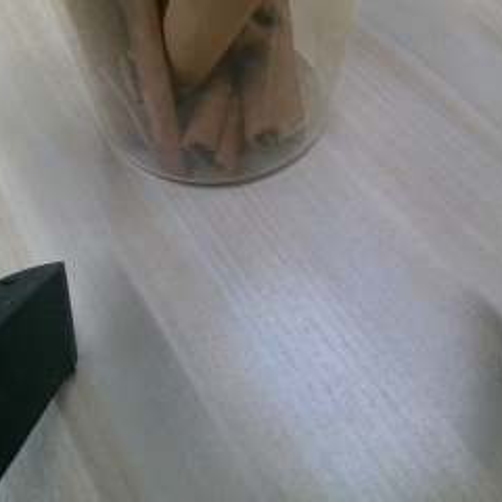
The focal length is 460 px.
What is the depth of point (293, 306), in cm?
10.2
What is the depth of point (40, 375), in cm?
7.4
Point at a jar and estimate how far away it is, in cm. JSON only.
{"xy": [212, 72], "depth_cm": 9.4}
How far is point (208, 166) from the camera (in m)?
0.11
